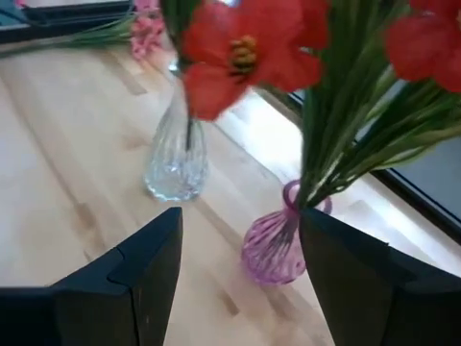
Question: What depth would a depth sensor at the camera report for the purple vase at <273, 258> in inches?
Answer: 10.1 inches

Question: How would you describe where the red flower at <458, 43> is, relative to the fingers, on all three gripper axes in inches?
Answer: Right: 1.8 inches, up: 2.3 inches and back: 0.7 inches

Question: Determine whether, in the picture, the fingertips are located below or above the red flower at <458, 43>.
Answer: Below

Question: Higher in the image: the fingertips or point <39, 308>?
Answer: The fingertips

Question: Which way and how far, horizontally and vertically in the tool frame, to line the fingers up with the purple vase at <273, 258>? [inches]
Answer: Right: 1.3 inches and down: 4.0 inches

